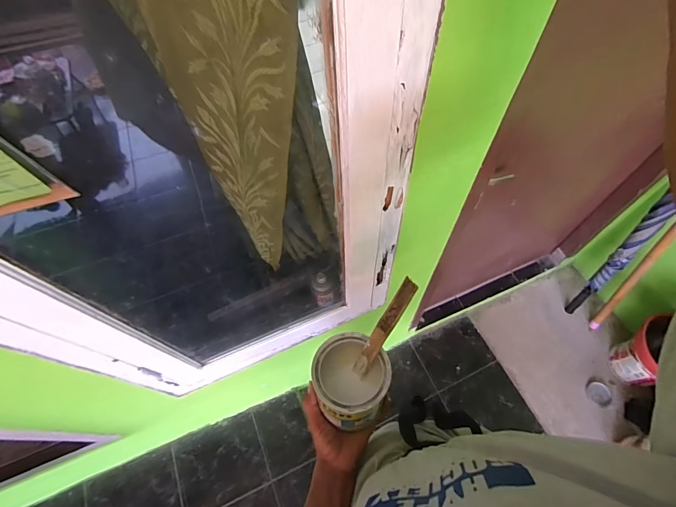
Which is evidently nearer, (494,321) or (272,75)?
(272,75)

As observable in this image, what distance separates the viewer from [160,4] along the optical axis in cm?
30.5

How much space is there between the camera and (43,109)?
1.88 metres

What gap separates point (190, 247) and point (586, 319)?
1.97 meters

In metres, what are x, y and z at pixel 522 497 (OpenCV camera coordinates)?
(0.134, 0.177, 0.261)

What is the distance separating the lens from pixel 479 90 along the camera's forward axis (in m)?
0.46

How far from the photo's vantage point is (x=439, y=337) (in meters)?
1.58

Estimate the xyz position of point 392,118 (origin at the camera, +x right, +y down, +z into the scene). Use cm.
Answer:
(6.5, -16.0, 41.4)

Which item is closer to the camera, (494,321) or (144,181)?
(494,321)

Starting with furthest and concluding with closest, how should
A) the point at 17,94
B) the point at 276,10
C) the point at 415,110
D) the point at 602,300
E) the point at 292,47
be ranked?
the point at 17,94, the point at 602,300, the point at 415,110, the point at 292,47, the point at 276,10

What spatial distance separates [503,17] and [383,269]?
1.711 ft

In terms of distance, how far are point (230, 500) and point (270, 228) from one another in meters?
1.19

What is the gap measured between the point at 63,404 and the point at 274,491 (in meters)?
0.76

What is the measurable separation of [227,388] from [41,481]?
26.52 inches

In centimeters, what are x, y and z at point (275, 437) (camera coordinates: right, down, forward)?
(-23.2, 68.9, 137.1)

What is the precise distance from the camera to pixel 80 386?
1207 millimetres

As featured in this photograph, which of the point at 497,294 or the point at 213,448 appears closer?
the point at 213,448

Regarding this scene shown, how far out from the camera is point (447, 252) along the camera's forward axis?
58.05 inches

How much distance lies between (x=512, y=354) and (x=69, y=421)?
1659 millimetres

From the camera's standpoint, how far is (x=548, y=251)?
5.428 feet

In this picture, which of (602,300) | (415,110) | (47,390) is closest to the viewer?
(415,110)

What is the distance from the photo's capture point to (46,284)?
43.2 cm

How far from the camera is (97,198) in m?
2.44
